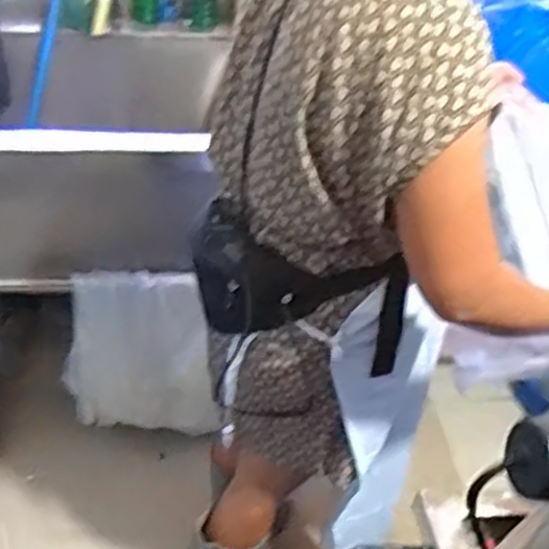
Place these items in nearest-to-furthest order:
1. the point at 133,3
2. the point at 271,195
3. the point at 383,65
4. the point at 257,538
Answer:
1. the point at 383,65
2. the point at 271,195
3. the point at 257,538
4. the point at 133,3

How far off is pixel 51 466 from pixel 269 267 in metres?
0.992

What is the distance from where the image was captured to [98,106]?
1.660 meters

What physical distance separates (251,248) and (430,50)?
0.334m

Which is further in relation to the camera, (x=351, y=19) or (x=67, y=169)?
(x=67, y=169)

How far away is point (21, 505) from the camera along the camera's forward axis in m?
1.587

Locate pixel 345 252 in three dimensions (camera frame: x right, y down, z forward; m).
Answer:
(0.080, -0.023, 0.912)

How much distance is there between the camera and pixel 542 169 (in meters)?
1.144

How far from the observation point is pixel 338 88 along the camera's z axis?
2.578ft

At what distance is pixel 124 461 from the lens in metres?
1.748

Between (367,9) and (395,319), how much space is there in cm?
36.5

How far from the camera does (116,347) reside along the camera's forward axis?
1.503 meters

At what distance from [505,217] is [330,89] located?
44.2 cm

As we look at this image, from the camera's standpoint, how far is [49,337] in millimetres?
1920

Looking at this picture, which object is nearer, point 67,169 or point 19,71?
point 67,169

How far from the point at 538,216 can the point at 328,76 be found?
47.7 cm

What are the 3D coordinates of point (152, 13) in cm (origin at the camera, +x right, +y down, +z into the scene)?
(-25.8, -53.4, 166.0)

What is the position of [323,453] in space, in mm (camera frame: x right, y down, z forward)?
(72, 263, 1114)

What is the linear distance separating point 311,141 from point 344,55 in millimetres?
88

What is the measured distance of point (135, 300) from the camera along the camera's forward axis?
57.20 inches

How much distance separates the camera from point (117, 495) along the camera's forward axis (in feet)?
5.511

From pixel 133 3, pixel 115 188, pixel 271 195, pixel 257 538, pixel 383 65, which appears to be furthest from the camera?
pixel 133 3

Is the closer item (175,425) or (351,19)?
(351,19)
